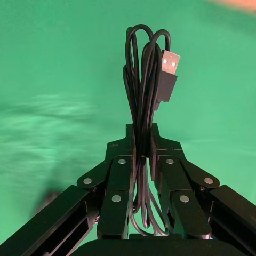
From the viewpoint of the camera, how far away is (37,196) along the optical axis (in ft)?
0.963

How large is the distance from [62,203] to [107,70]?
0.217m

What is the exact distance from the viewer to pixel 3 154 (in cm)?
27.5

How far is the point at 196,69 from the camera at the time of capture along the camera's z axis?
0.307 metres

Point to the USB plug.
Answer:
(169, 72)

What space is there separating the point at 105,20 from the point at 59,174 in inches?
7.66

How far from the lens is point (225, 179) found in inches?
13.91

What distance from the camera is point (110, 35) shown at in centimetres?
27.4

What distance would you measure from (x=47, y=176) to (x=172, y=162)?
8.69 inches

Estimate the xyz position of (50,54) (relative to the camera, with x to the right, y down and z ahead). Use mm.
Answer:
(-88, -84, 264)

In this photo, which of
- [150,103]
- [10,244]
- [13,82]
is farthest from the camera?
[13,82]

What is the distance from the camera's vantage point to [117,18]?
0.272 metres

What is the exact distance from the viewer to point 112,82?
28.5cm

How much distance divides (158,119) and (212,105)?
0.267 feet

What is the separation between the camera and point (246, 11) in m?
0.305

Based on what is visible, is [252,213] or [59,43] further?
[59,43]

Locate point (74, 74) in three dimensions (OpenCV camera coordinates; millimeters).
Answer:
(-63, -63, 274)

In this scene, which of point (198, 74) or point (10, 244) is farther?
point (198, 74)
